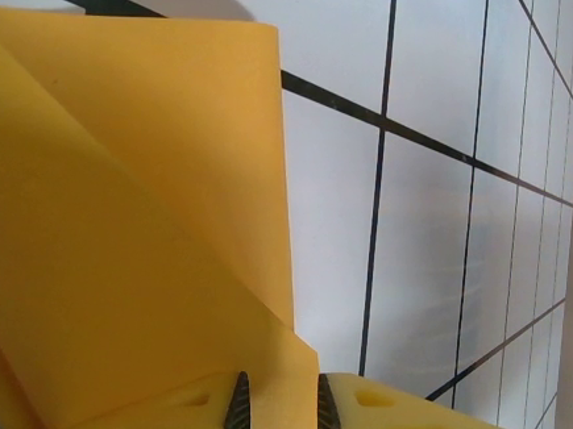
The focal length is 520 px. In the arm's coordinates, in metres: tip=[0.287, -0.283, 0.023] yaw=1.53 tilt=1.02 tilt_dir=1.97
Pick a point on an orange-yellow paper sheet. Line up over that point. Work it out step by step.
Orange-yellow paper sheet: at (71, 209)
Where the gripper would land: (254, 386)
Offset right in the picture ≈ -0.035 m
Offset up in the picture ≈ 0.037 m
Picture right, in the arm's axes = (cos(yaw), sin(yaw)) = (cos(1.53), sin(1.53)) = (0.041, 0.999)
Picture up, in the arm's axes = (-sin(yaw), cos(yaw)) = (-0.999, 0.041)
Move = offset right * picture right + offset up * picture up = -0.035 * (0.041, 0.999) + 0.037 * (-0.999, 0.041) = (-0.038, -0.033) m
New position = tip + move = (0.287, -0.283) + (-0.038, -0.033) = (0.249, -0.316) m
Length of the move = sqrt((-0.038)^2 + (-0.033)^2) = 0.050 m
Already lined up (within 0.02 m)? 0.050 >= 0.02, so no
